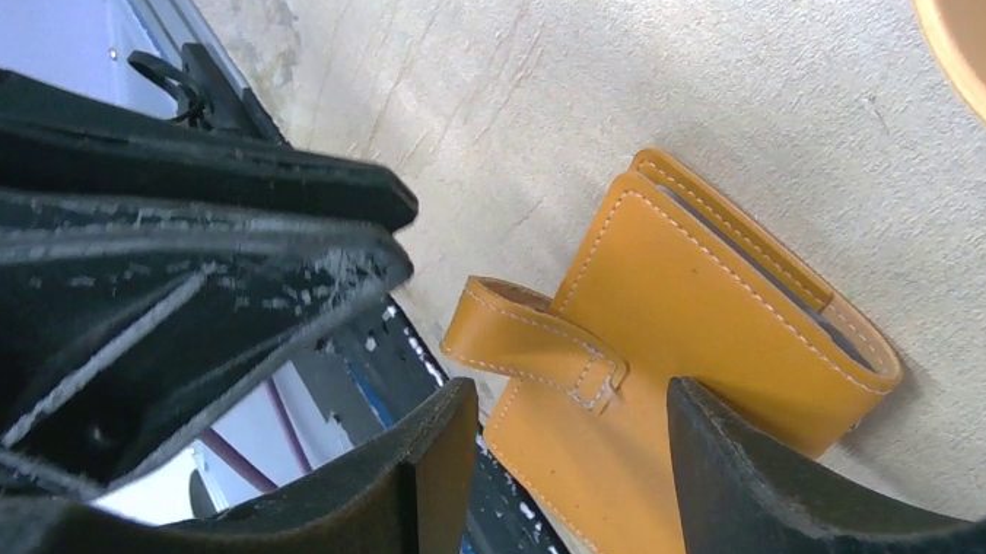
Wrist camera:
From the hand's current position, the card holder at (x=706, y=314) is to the right.
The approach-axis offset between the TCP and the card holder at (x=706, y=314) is 0.5 centimeters.
